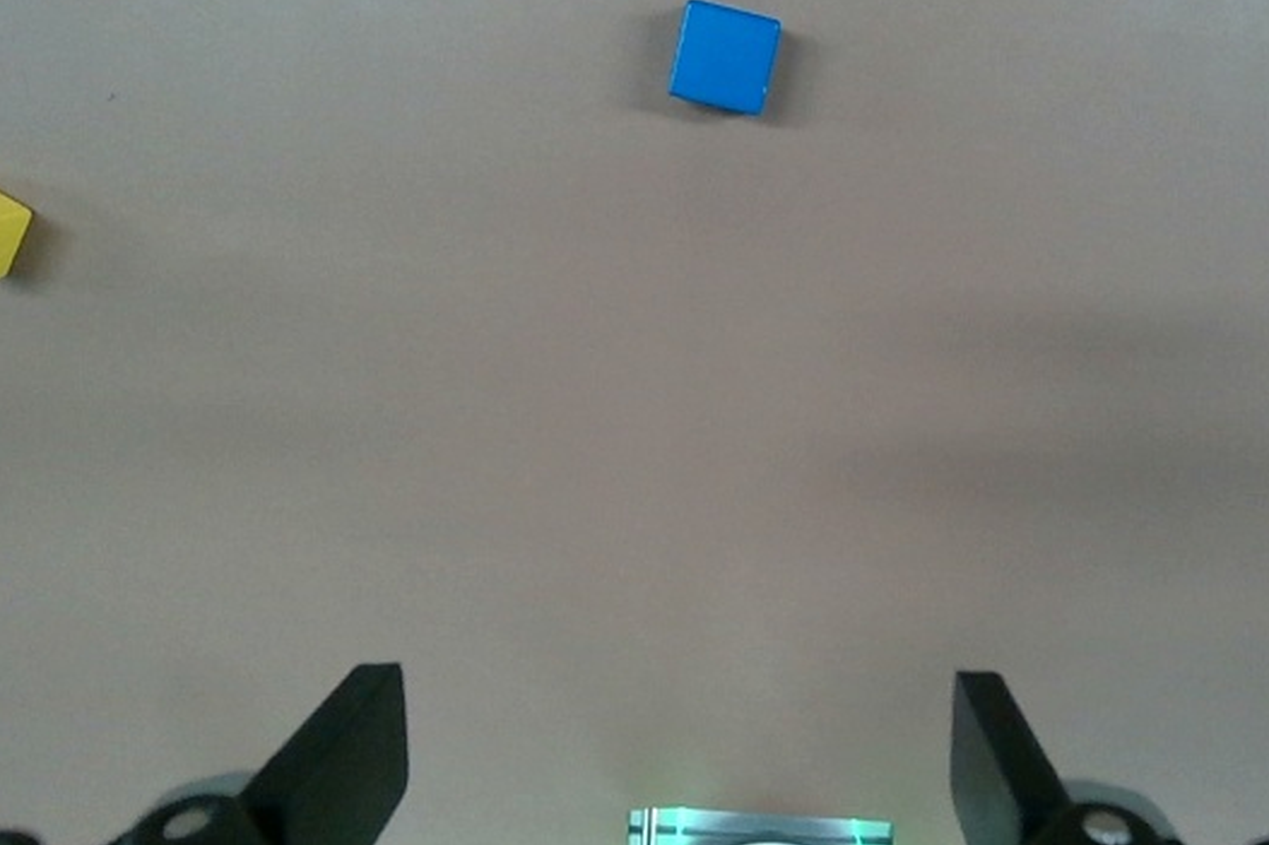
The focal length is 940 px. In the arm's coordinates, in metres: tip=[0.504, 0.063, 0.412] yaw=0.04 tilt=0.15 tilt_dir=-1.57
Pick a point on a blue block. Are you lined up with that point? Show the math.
Blue block: at (726, 51)
Spot straight below the gripper: (729, 269)
Error right in the image ≈ 0.001 m
Error up in the image ≈ 0.124 m
Image right, in the arm's axes = (cos(yaw), sin(yaw)) = (cos(0.04), sin(0.04)) = (0.999, 0.040)
Image up, in the arm's axes = (-sin(yaw), cos(yaw)) = (-0.040, 0.999)
Move = error right × image right + error up × image up = 0.001 × (0.999, 0.040) + 0.124 × (-0.040, 0.999) = (-0.004, 0.124) m
New position = tip + move = (0.504, 0.063) + (-0.004, 0.124) = (0.500, 0.187) m
Length of the move = √((-0.004)² + 0.124²) = 0.124 m
Lined up (within 0.02 m)? 0.124 ≥ 0.02, so no
